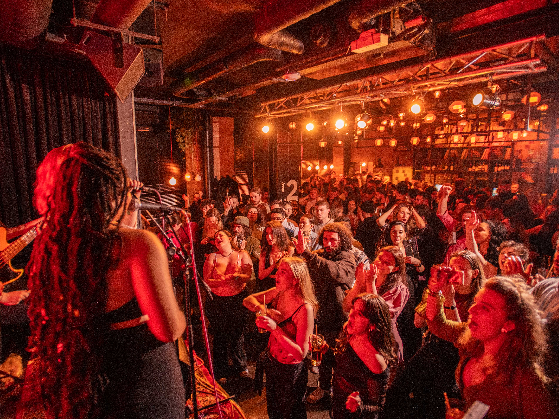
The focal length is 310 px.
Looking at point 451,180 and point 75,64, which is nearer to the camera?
point 75,64

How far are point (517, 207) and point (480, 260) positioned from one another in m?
3.98

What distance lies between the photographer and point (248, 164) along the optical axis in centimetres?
983

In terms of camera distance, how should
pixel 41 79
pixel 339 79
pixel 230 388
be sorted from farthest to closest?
pixel 339 79 > pixel 230 388 > pixel 41 79

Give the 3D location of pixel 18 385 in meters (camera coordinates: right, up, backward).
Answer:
(-2.12, -1.43, -2.53)

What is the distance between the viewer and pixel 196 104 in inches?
288

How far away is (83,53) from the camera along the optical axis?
8.12 ft

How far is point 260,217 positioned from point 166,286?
3.99m

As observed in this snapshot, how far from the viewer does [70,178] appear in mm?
1095

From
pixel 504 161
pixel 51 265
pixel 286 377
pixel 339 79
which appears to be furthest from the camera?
pixel 504 161

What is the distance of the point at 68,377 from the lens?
3.63ft

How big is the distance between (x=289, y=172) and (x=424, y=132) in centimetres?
730

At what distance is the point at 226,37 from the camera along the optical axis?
491 centimetres

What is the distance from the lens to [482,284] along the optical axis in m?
2.23

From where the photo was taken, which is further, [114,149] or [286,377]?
[114,149]

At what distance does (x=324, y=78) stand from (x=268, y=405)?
19.5ft

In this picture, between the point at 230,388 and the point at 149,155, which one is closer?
the point at 230,388

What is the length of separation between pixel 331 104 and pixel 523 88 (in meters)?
5.71

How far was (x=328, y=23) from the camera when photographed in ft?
12.9

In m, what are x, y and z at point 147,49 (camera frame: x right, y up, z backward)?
(-1.27, 1.54, -2.99)

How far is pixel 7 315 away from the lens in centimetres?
256

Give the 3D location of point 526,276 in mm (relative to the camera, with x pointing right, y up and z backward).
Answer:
(1895, -517, -2379)

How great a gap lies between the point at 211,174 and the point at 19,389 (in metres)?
6.80
